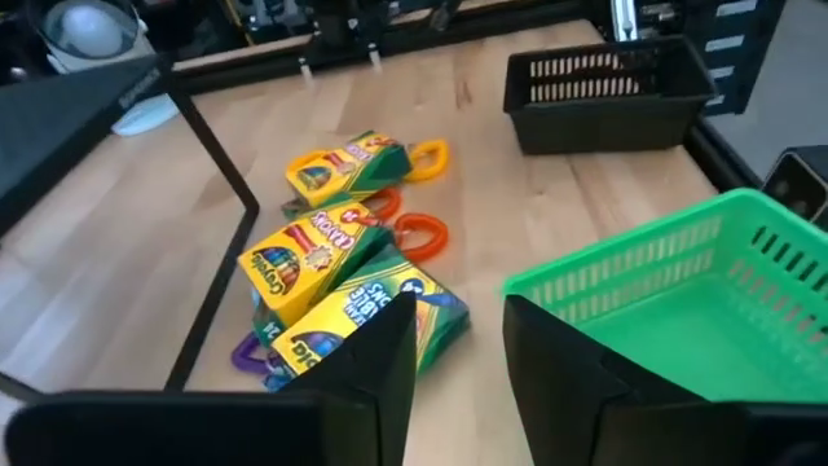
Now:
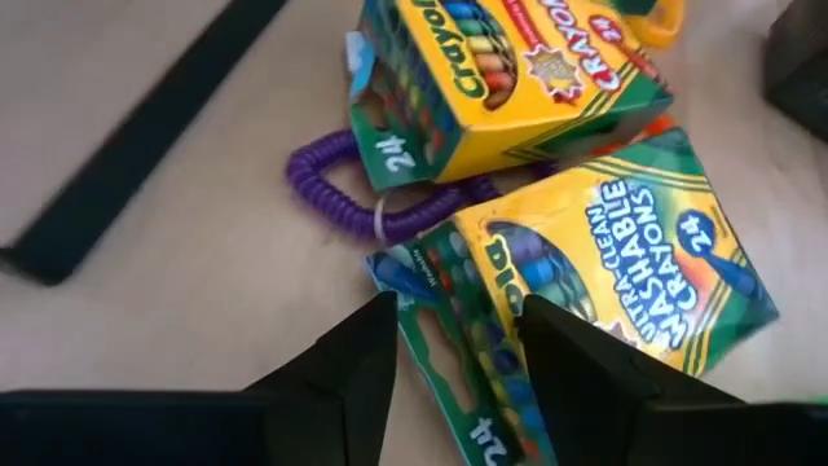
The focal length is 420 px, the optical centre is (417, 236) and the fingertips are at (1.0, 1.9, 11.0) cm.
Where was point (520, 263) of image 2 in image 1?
[314, 347]
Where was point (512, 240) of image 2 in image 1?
[307, 340]
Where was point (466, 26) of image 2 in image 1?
[276, 262]
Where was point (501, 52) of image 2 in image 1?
[292, 264]
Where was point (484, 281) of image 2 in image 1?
[288, 364]
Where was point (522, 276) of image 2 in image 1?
[316, 353]
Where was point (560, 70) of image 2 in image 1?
[322, 253]
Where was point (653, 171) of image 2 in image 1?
[378, 273]
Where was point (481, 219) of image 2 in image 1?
[287, 337]
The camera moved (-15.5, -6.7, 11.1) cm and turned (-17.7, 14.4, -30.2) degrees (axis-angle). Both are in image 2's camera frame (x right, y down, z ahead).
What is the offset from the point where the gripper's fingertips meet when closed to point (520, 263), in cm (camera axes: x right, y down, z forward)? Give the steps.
Match in image 1: (314, 347)
Lens distortion: small
Corrected for the turn = (314, 347) rotated by (17.7, -14.4, 30.2) degrees = (186, 122)
Parallax in x = 186 - 520 = -334 px
Pixels from centre = 186 - 417 = -231 px
Depth = (focal length * move right - pixels from centre * move ahead) / parallax = (420 * (-15.5) - (-231) * 11.1) / (-334) = (-6510 - (-2564.1)) / (-334) = -3945.9 / (-334) = 11.8 cm
Right of the camera = (x - centre x) * depth / focal length = (520 - 417) * 11.8 / 420 = 2.9 cm
Down from the camera = (y - centre y) * depth / focal length = (263 - 236) * 11.8 / 420 = 0.8 cm
From the fingertips = (right, down, depth) - fingertips = (2.9, 0.8, 11.8) - (1.0, 1.9, 11.0) = (1.9, -1.1, 0.8) cm
Between the fingers? maybe
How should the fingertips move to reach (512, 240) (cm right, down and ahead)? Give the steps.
Match in image 1: (307, 340)
Lens distortion: small
Corrected for the turn = (307, 340) rotated by (17.7, -14.4, 30.2) degrees = (181, 111)
Parallax in x = 181 - 512 = -331 px
Pixels from centre = 181 - 417 = -236 px
Depth = (focal length * move right - pixels from centre * move ahead) / parallax = (420 * (-15.5) - (-236) * 11.1) / (-331) = (-6510 - (-2619.6)) / (-331) = -3890.4 / (-331) = 11.8 cm
Right of the camera = (x - centre x) * depth / focal length = (512 - 417) * 11.8 / 420 = 2.7 cm
Down from the camera = (y - centre y) * depth / focal length = (240 - 236) * 11.8 / 420 = 0.1 cm
From the fingertips = (right, down, depth) - fingertips = (2.7, 0.1, 11.8) - (1.0, 1.9, 11.0) = (1.7, -1.8, 0.8) cm
Between the fingers? maybe
